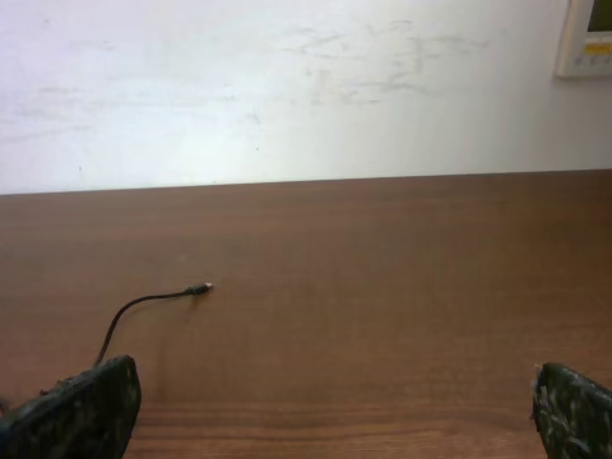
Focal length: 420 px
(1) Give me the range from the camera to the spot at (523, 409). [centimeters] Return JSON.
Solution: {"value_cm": 27}
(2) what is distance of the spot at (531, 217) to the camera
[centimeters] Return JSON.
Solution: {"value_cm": 49}
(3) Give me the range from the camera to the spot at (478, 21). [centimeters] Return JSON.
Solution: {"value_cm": 51}
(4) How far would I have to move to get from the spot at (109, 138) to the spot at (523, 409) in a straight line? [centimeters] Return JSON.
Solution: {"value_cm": 60}
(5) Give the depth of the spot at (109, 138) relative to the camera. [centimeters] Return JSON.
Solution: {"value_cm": 61}
